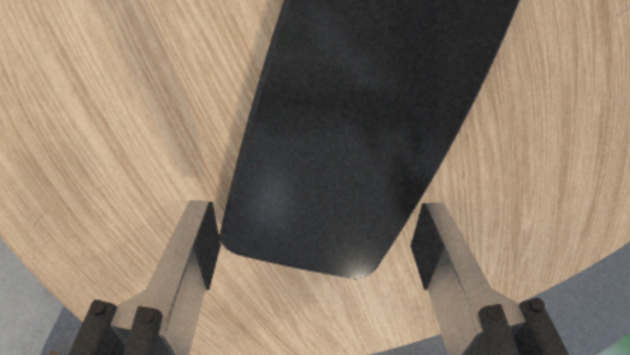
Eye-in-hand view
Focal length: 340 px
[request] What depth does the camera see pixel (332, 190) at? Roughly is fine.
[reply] 126 mm
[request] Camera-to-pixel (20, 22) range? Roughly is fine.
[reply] 87 mm
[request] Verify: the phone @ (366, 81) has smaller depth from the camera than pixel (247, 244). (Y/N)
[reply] Y
